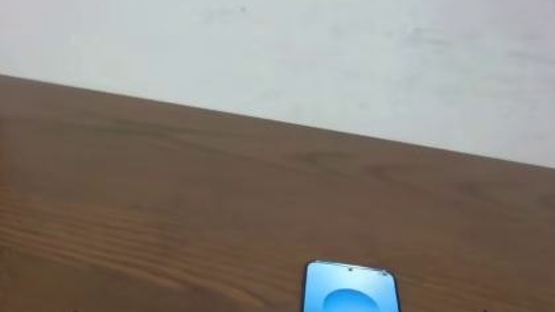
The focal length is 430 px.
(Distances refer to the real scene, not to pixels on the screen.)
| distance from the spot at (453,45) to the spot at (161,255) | 43.4 cm |
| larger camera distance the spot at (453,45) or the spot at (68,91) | the spot at (68,91) |
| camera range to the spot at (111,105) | 61.9 cm |
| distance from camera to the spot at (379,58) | 57.0 cm |
